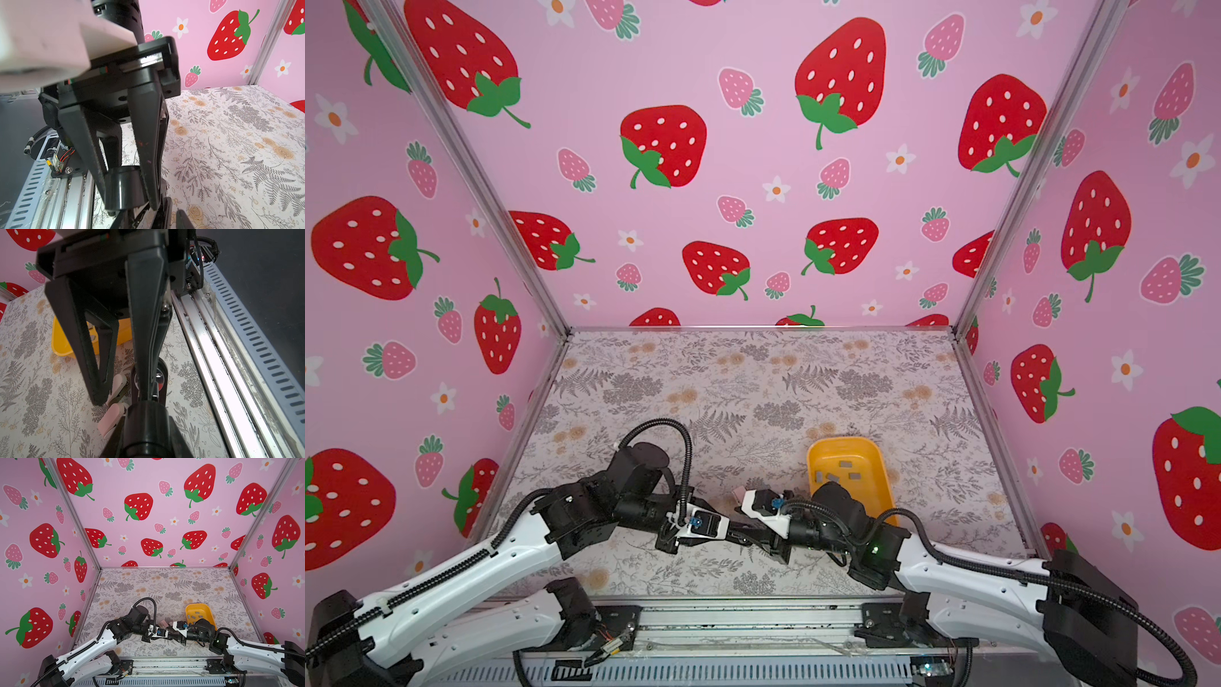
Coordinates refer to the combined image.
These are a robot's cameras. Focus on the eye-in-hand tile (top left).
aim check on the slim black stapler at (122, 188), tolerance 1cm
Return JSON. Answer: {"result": false}
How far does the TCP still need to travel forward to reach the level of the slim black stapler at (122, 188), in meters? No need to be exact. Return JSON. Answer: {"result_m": 0.01}
